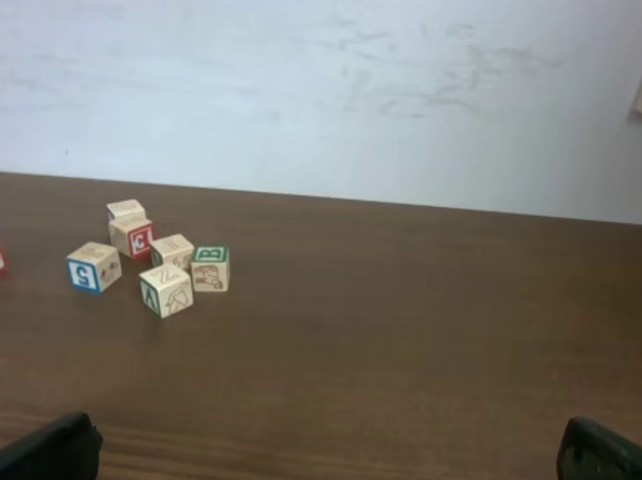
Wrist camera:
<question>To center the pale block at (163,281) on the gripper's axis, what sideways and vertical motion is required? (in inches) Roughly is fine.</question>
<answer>5 inches to the left and 4 inches down</answer>
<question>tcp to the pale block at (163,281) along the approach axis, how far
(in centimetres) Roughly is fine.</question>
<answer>about 27 centimetres</answer>
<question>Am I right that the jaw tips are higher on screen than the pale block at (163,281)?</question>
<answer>no</answer>
